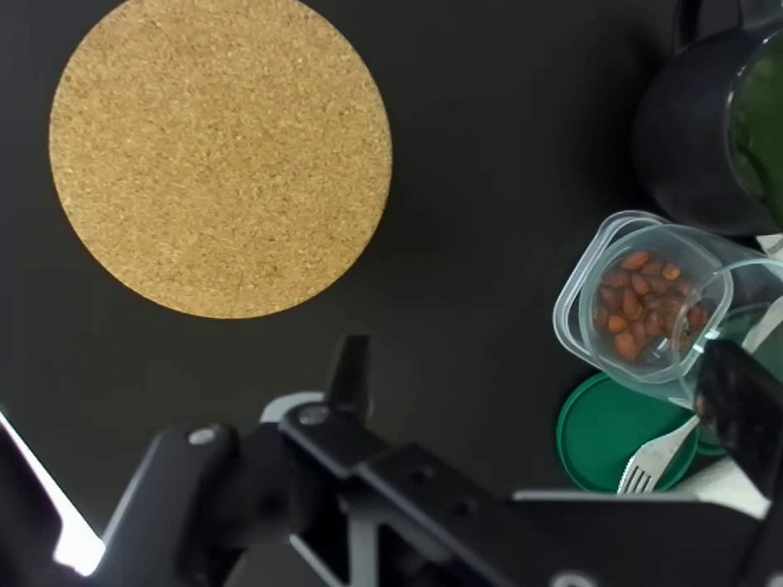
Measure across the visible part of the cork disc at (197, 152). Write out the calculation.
Real span ≈ 18.6 cm
Opposite edges: (50, 152), (390, 152)
Span in pixels = 390 − 50 = 340 px
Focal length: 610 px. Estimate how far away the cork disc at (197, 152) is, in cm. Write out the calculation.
Depth = focal length × real span / span in pixels = 610 × 18.6 / 340 = 33.4 cm
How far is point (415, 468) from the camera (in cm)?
9.2
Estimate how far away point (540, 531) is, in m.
0.077
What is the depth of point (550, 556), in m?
0.073
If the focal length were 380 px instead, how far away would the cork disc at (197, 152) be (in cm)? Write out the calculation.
Depth = focal length × real span / span in pixels = 380 × 18.6 / 340 = 20.8 cm
